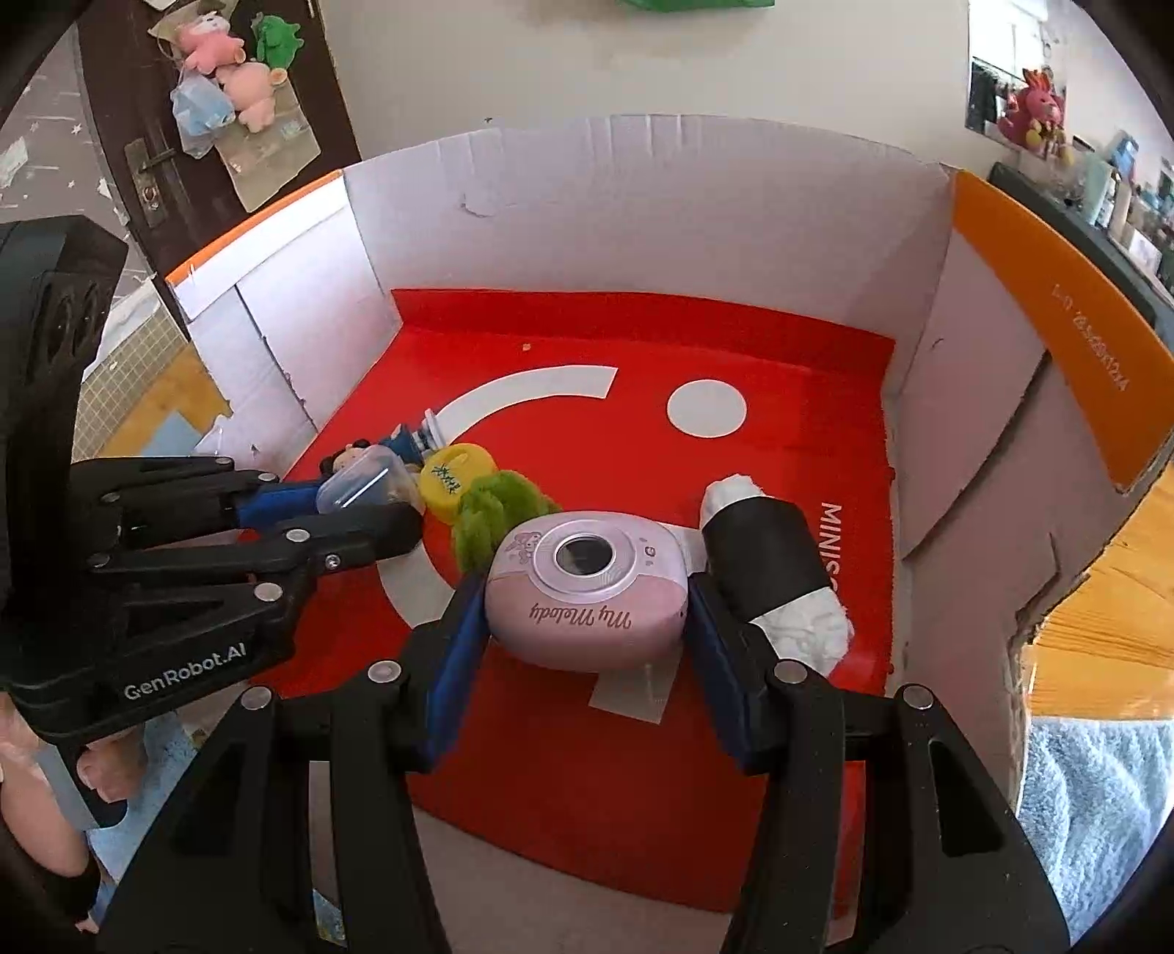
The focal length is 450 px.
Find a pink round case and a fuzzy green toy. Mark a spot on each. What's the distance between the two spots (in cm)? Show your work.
Pink round case: pixel (585, 591), depth ≈ 10.2 cm
Fuzzy green toy: pixel (499, 501), depth ≈ 13.8 cm
Offset in the image plane ≈ 3.2 cm
Depth offset = 13.8 - 10.2 = 3.6 cm
Straight-line distance = sqrt(offset in the image plane^2 + depth offset^2) = sqrt(3.2^2 + 3.6^2) = 4.8 cm
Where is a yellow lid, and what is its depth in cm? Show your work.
Pixel: (446, 475)
Edge pixels: (427, 507), (476, 445)
Apparent size = sqrt((476 - 427)^2 + (507 - 445)^2) = 79 px
Physical size ≈ 2.8 cm
Depth = focal length * physical size / apparent size = 450 * 2.8 / 79 = 15.9 cm
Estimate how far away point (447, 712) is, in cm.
7.5
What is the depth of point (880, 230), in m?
0.117
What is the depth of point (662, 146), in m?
0.130
